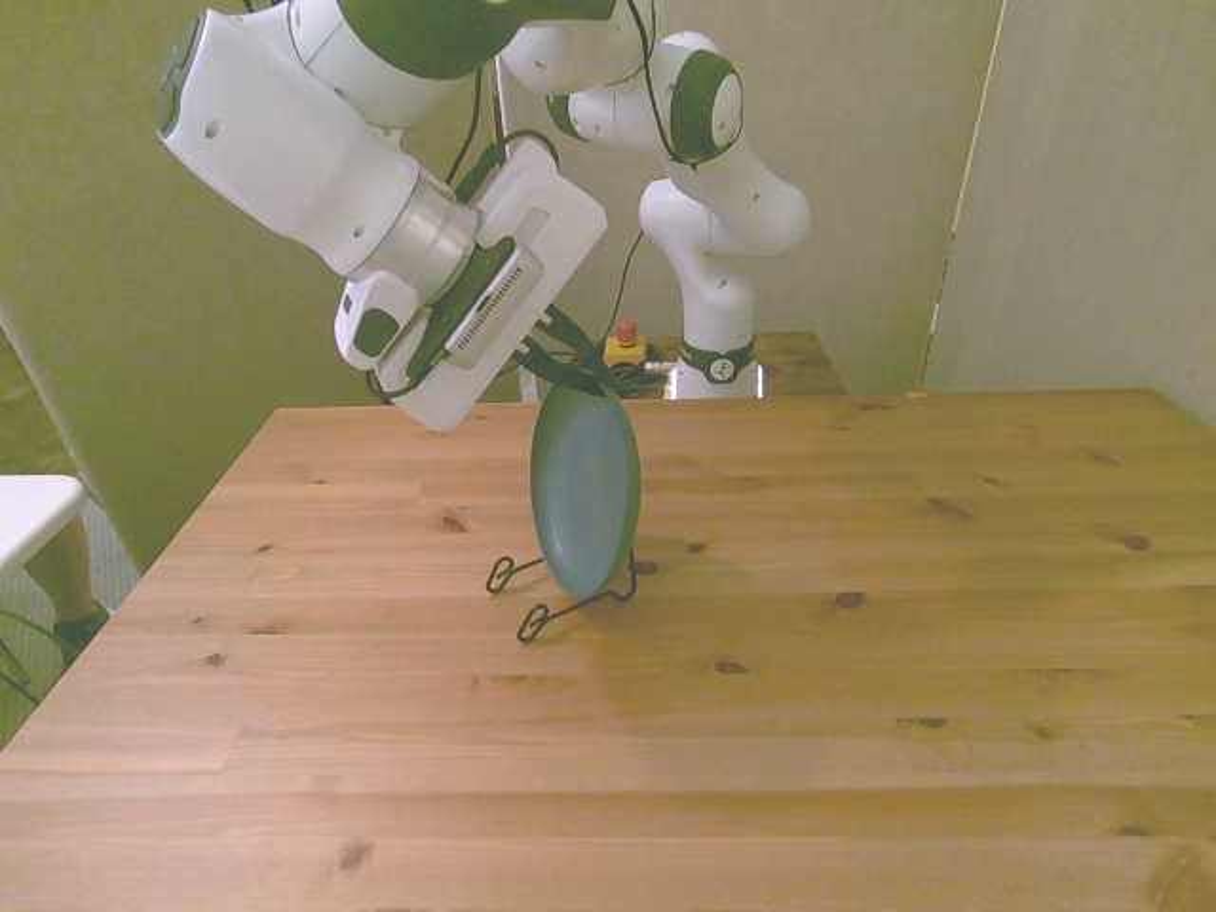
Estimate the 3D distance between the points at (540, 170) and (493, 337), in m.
0.116
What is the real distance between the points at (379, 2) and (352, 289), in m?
0.176
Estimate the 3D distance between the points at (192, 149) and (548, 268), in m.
0.219
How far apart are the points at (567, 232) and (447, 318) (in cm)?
10.1
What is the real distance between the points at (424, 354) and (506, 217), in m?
0.108
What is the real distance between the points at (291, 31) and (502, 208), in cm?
15.4
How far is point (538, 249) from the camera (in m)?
0.510
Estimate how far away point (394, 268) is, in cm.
45.4
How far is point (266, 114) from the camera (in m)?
0.391
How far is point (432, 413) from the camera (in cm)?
53.7
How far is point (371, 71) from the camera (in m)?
0.425
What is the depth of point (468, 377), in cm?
53.5
